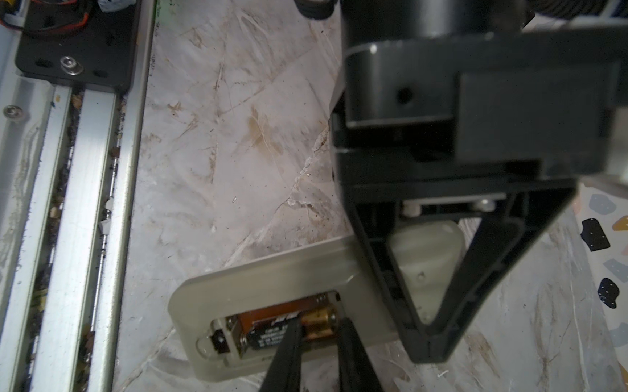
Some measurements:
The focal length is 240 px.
- Check whether the distance from the camera to the spot at pixel (218,64) is below 500 mm.
[1] No
[2] Yes
- [2] Yes
- How far do you reckon the spot at pixel (183,269) is from the spot at pixel (247,98)?
[1] 372 mm
[2] 170 mm
[3] 78 mm
[4] 36 mm
- [2] 170 mm
- From the camera, how far is the spot at pixel (366,279)?
[1] 208 mm
[2] 98 mm
[3] 438 mm
[4] 925 mm
- [2] 98 mm
- Give me the direct distance from the spot at pixel (480,297) to the spot at pixel (366,279).
[1] 10 mm
[2] 21 mm
[3] 79 mm
[4] 40 mm
- [4] 40 mm
- What is the depth value of the spot at pixel (218,249)?
[1] 378 mm
[2] 222 mm
[3] 130 mm
- [2] 222 mm
- Estimate depth: the spot at pixel (183,269).
[1] 209 mm
[2] 141 mm
- [1] 209 mm
- Report the depth value at the spot at pixel (480,297).
[1] 40 mm
[2] 86 mm
- [2] 86 mm
